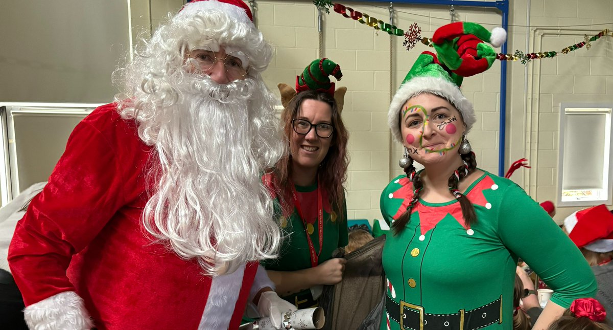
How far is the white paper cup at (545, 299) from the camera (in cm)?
217.8
